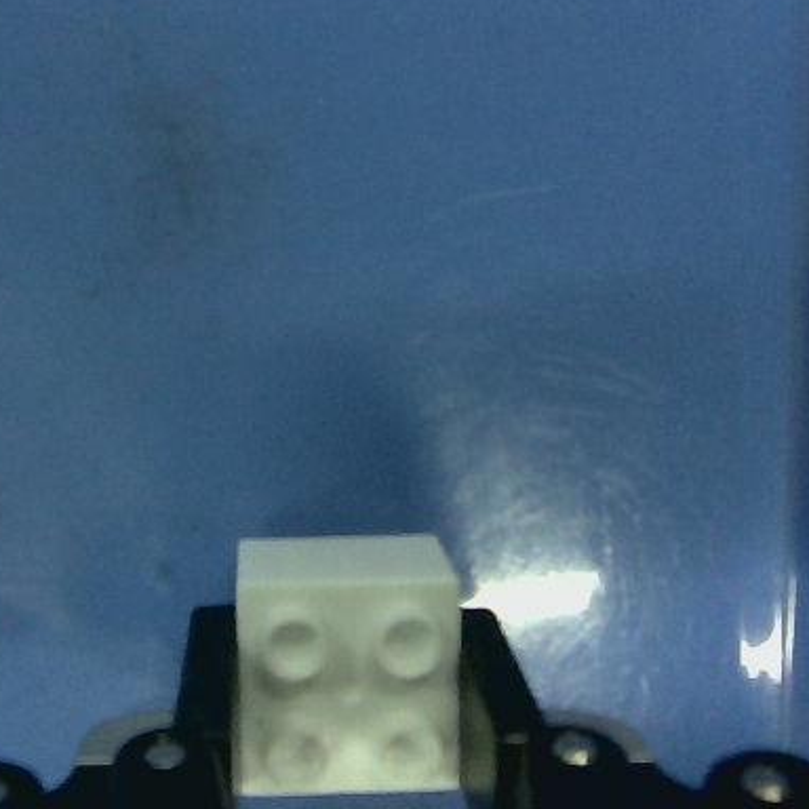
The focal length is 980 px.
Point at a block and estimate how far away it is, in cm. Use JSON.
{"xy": [344, 618], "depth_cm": 14.0}
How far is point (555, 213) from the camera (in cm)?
16.2
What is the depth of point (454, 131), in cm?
16.0
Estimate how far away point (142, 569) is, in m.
0.160
